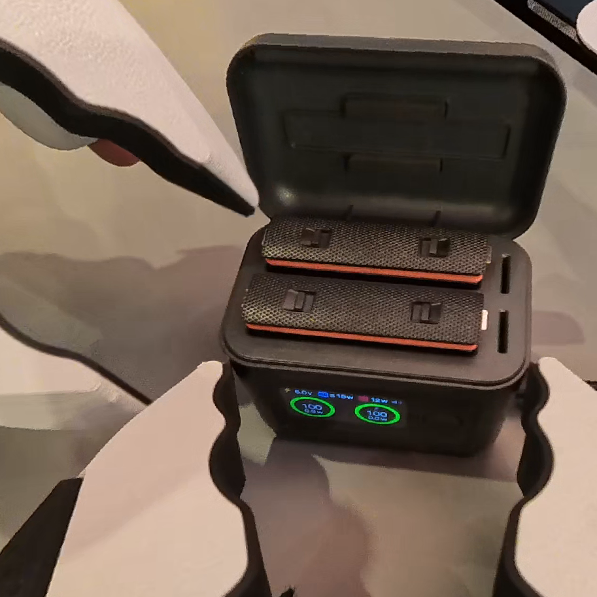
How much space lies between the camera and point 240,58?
134 millimetres

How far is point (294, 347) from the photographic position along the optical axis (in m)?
0.127

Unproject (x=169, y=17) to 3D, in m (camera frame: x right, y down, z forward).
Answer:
(-0.063, -0.143, 0.329)

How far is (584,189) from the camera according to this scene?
8.28 inches

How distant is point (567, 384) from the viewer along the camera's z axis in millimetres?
104

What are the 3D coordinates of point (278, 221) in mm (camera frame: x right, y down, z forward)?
(-3, -18, 144)

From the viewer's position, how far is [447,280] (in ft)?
0.419

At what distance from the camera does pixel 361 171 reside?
0.146m

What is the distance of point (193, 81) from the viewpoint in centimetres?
29.1

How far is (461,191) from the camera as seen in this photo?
142 mm

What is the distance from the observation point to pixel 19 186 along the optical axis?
26.1 centimetres
